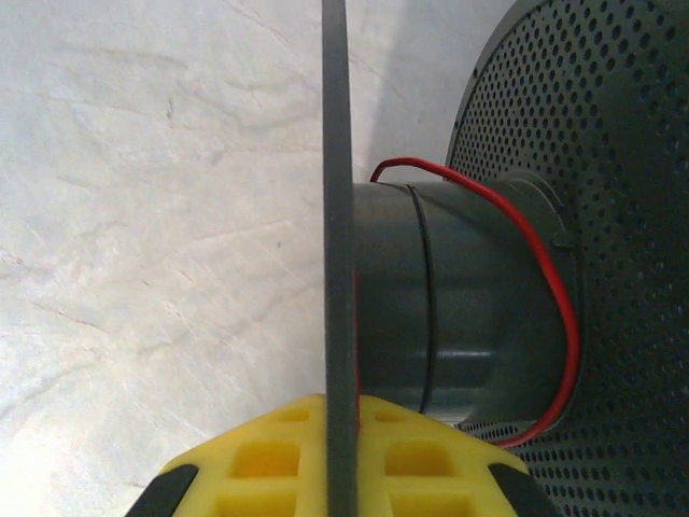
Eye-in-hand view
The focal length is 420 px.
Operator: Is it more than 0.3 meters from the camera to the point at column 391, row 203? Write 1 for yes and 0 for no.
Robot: 0
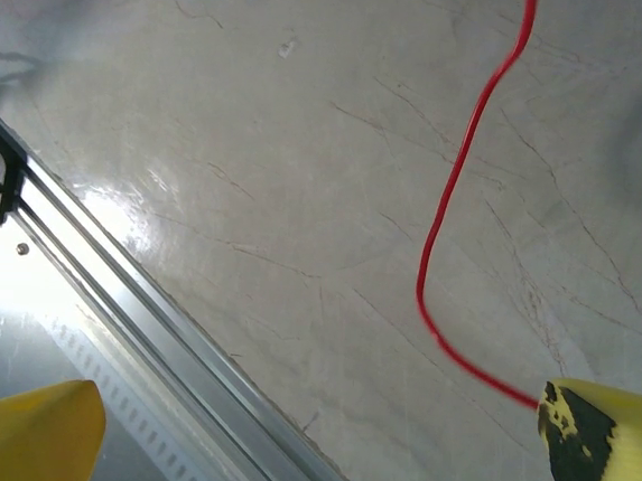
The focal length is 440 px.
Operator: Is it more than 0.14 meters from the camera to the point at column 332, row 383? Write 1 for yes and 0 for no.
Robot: 1
